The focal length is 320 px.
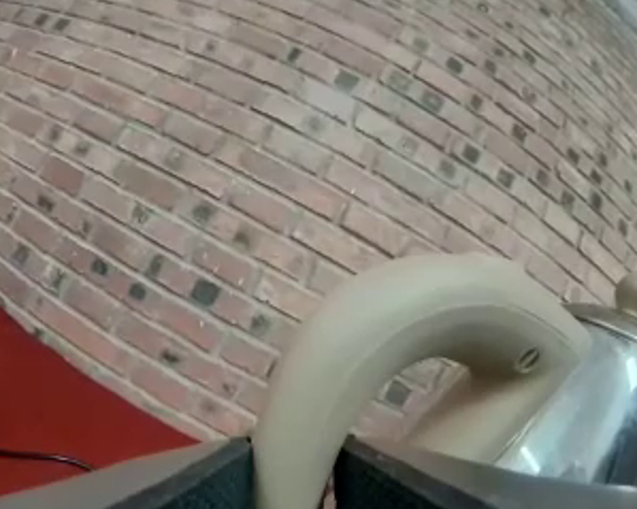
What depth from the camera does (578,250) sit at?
24.04 inches

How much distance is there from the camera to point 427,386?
53.3 centimetres

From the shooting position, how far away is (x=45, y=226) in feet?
1.550

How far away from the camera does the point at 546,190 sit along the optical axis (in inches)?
24.14

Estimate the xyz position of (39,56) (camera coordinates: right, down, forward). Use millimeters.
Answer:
(-597, -459, 502)

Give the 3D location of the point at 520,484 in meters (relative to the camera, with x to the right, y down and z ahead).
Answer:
(0.050, 0.053, 0.060)

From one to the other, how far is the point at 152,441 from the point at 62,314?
28.3 cm

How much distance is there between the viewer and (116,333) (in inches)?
18.57

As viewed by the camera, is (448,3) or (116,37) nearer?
(116,37)

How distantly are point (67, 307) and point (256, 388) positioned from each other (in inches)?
14.54

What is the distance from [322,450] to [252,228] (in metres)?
0.461

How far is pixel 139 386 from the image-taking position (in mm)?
467

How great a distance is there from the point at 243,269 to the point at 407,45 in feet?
1.837

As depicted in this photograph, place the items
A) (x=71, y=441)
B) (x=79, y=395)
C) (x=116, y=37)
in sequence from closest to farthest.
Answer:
(x=71, y=441), (x=79, y=395), (x=116, y=37)

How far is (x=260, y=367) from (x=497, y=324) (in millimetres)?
461

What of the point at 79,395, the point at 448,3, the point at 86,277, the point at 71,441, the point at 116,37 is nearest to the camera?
the point at 71,441

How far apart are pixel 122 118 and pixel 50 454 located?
55.6 cm

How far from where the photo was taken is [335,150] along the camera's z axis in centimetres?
55.8

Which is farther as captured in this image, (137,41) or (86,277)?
(137,41)

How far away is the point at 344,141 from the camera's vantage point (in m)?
0.562

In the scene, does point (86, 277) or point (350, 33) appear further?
point (350, 33)

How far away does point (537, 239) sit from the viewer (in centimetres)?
59.7

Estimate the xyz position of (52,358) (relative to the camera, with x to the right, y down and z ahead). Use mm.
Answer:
(-447, 171, 417)
